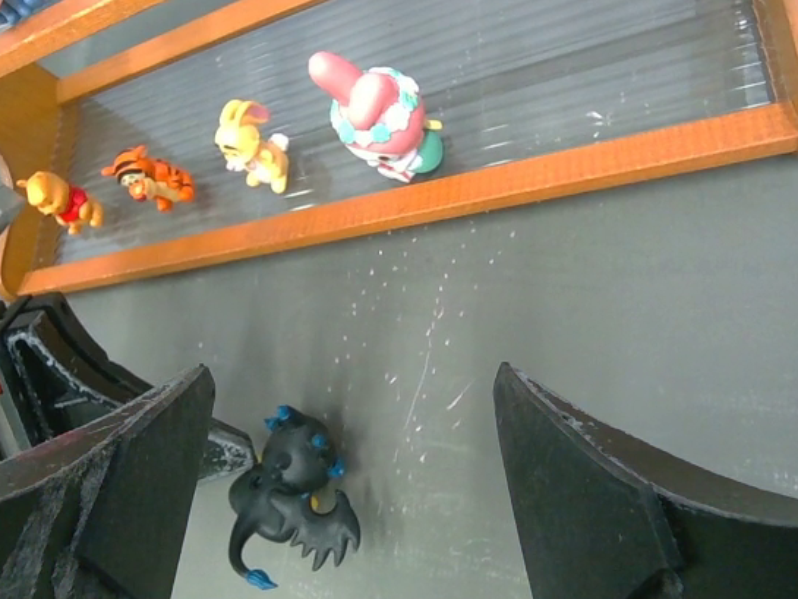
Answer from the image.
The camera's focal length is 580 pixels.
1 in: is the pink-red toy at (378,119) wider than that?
Yep

